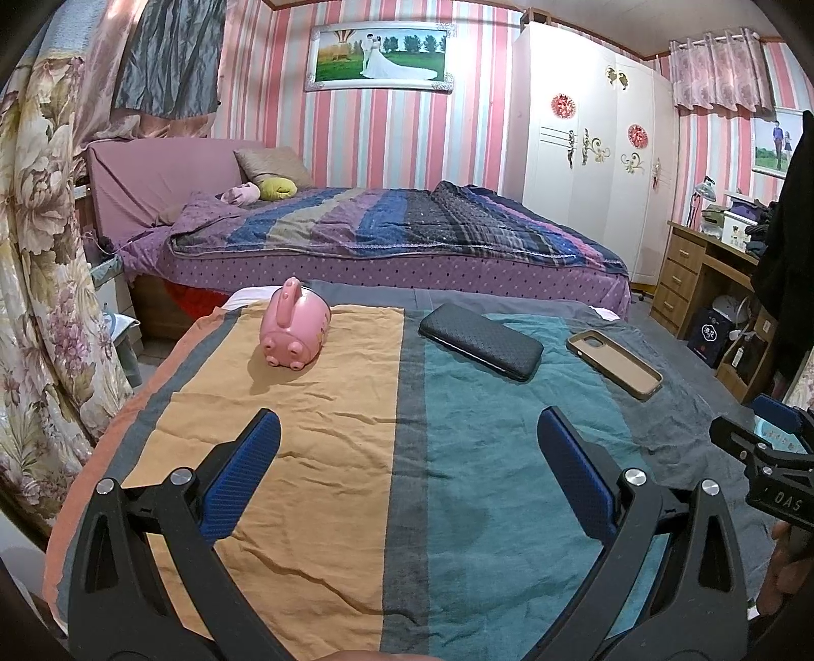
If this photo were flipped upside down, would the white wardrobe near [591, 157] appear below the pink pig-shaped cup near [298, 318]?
yes

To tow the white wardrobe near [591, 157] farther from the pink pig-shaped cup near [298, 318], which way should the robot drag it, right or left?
right

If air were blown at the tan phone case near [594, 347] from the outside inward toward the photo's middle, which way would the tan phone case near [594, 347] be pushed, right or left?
left

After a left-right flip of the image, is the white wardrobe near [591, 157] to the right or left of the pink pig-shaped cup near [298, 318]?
left

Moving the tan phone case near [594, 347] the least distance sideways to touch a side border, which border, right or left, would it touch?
right

